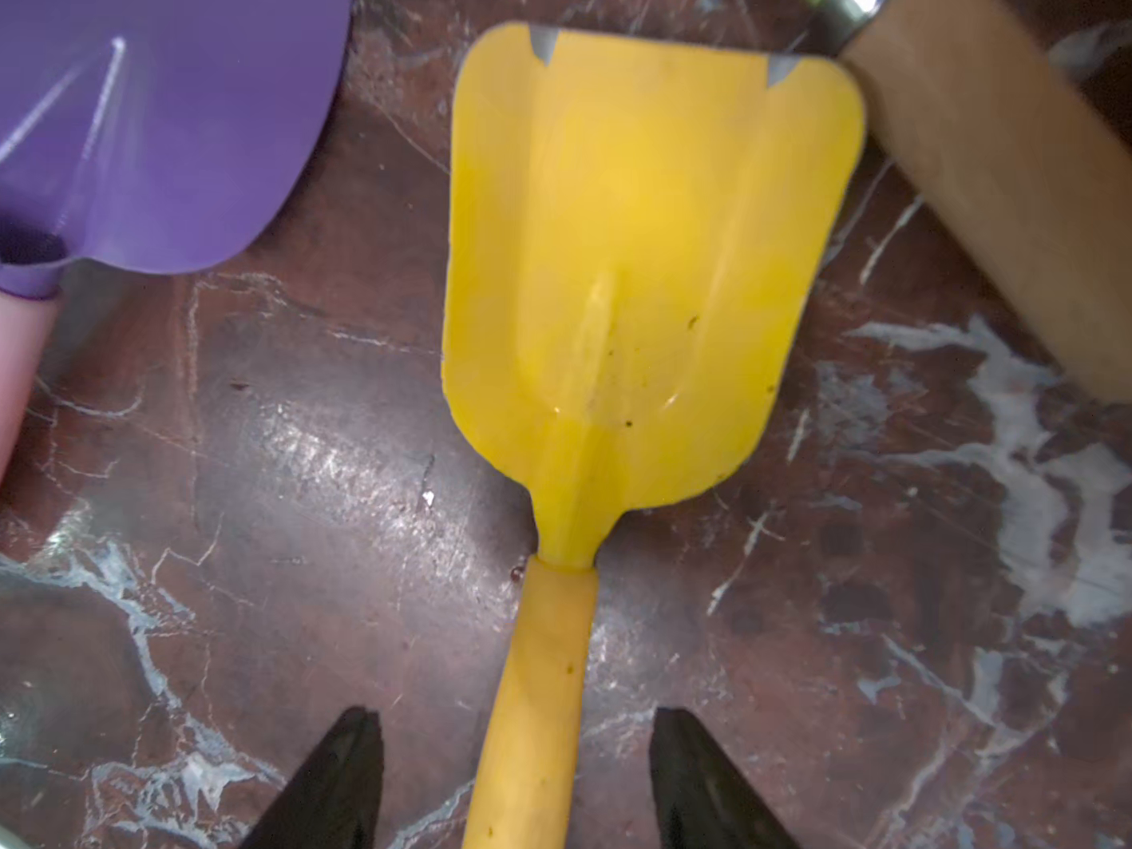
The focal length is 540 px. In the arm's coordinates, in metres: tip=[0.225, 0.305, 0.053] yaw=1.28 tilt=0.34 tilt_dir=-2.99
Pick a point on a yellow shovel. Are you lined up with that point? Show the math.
Yellow shovel: at (651, 167)
Where the gripper would land: (535, 641)
Gap right in the picture ≈ 0.022 m
Gap up in the picture ≈ 0.094 m
Picture right, in the arm's axes = (cos(yaw), sin(yaw)) = (cos(1.28), sin(1.28)) = (0.287, 0.958)
Picture up, in the arm's axes = (-sin(yaw), cos(yaw)) = (-0.958, 0.287)
Move = gap right * picture right + gap up * picture up = 0.022 * (0.287, 0.958) + 0.094 * (-0.958, 0.287) = (-0.084, 0.048) m
Target = tip + move = (0.225, 0.305) + (-0.084, 0.048) = (0.141, 0.353) m
Distance to move = sqrt((-0.084)^2 + 0.048^2) = 0.097 m
Lined up (within 0.02 m)? 0.097 >= 0.02, so no
